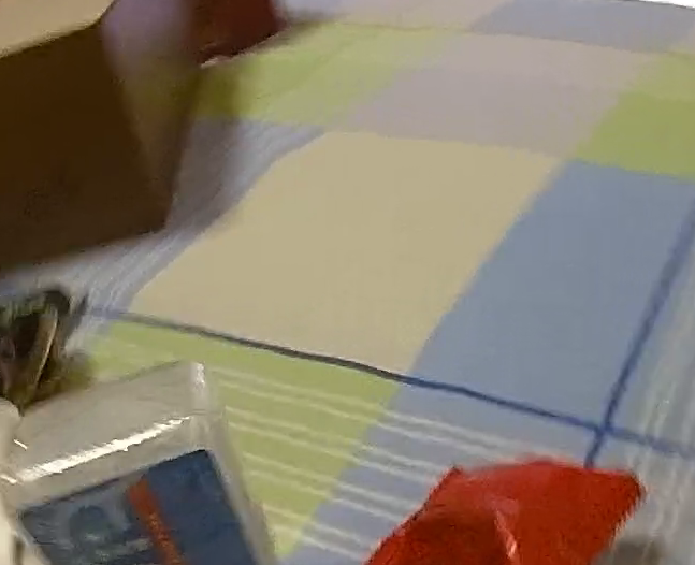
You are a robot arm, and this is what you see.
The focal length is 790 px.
**Question:** Need depth of the blue label at [144, 525] from the camera.
**Answer:** approximately 18.1 cm

**Question:** From where this photo was taken, how far away is the red packet at [509, 547]?
**Answer:** approximately 19.0 cm

**Question:** Based on this photo, what's the distance between the red packet at [509, 547] and the spot at pixel [460, 343]?
**Answer:** approximately 12.8 cm

**Question:** Judging from the image, how far is the spot at pixel [578, 504] from the blue label at [144, 525]?
**Answer:** approximately 11.3 cm

**Question:** From the spot at pixel [4, 403], how far is the spot at pixel [319, 513]?
**Answer:** approximately 13.4 cm

